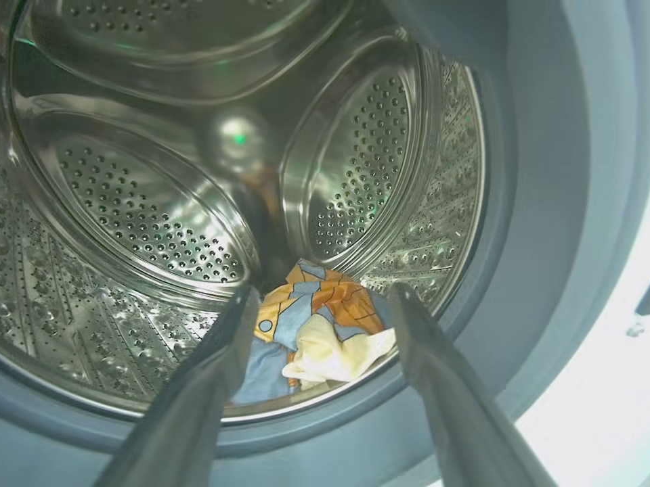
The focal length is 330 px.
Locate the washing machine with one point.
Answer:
[610,379]

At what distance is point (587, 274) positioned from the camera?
11.0 cm

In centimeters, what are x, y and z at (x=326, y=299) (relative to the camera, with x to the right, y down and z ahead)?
(0.2, 5.6, 32.4)

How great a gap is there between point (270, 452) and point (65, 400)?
0.133 metres

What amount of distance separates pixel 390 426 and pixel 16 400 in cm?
21.6

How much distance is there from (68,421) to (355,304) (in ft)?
0.720

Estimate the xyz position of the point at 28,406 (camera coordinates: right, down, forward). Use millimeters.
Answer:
(-168, 93, 183)

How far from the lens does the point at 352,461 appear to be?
0.194 meters

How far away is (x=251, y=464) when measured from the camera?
0.684 feet

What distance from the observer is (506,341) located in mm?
156

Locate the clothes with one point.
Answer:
(322,338)

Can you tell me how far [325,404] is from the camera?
24.3cm

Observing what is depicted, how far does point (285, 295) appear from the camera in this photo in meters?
0.351

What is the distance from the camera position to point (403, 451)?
183 mm

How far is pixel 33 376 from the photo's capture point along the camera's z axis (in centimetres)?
19.7
